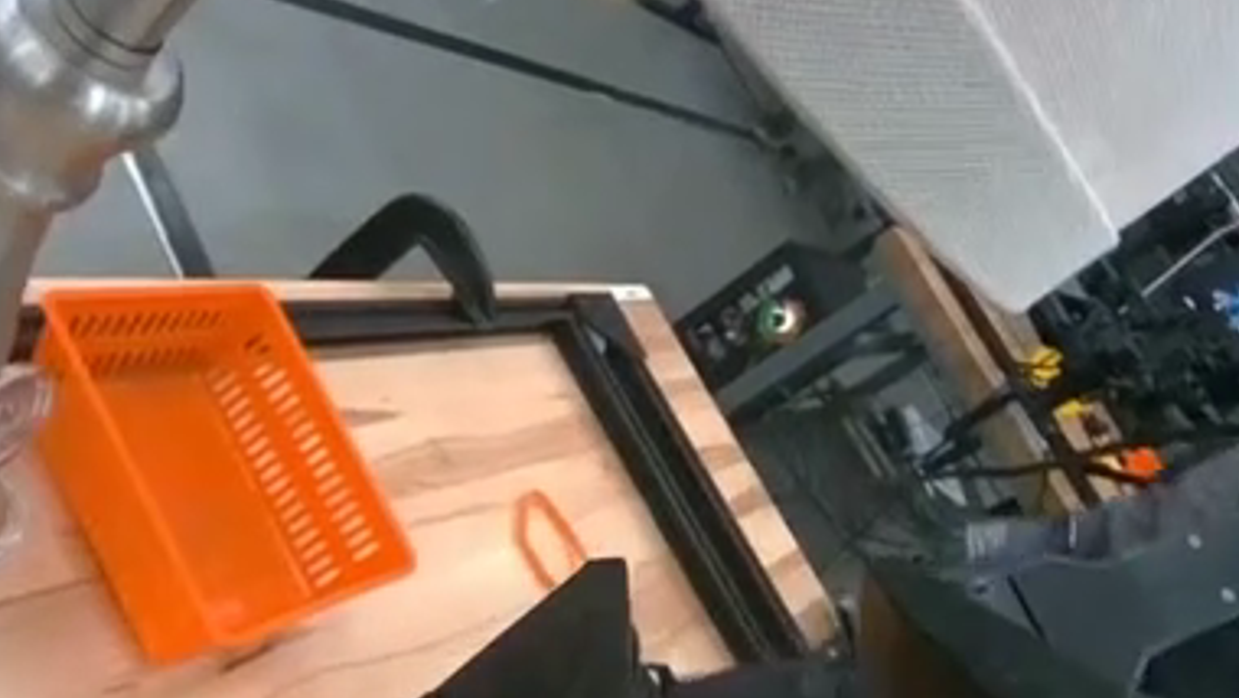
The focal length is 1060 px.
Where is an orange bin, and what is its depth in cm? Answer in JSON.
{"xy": [220, 490], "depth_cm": 47.7}
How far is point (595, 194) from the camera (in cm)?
315.6
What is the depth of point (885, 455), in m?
3.104
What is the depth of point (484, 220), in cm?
257.0
